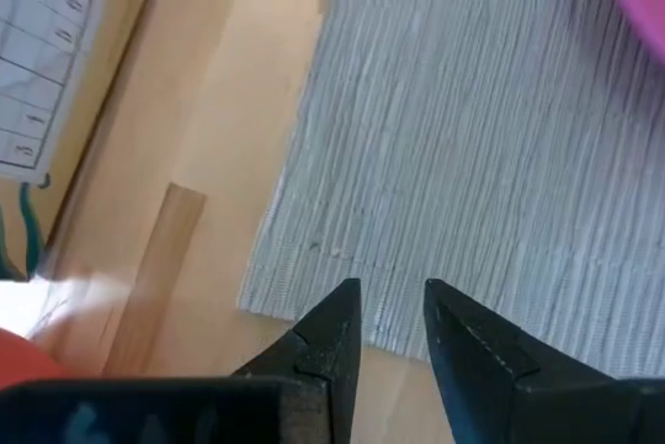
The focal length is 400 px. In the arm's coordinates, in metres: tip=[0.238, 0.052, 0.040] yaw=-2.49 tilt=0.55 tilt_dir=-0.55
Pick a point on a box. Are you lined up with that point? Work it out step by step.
Box: pixel (40, 45)
Going straight down, the gripper lands at: (410, 293)
Offset right in the image: about -0.146 m
Offset up in the image: about 0.102 m
Image right, in the arm's axes = (cos(yaw), sin(yaw)) = (cos(-2.49), sin(-2.49)) = (-0.795, -0.606)
Image up, in the arm's axes = (-sin(yaw), cos(yaw)) = (0.606, -0.795)
Move = offset right * image right + offset up * image up = -0.146 * (-0.795, -0.606) + 0.102 * (0.606, -0.795) = (0.178, 0.007) m
New position = tip + move = (0.238, 0.052) + (0.178, 0.007) = (0.416, 0.059) m
Length of the move = sqrt(0.178^2 + 0.007^2) = 0.178 m
Lined up (within 0.02 m)? 0.178 >= 0.02, so no
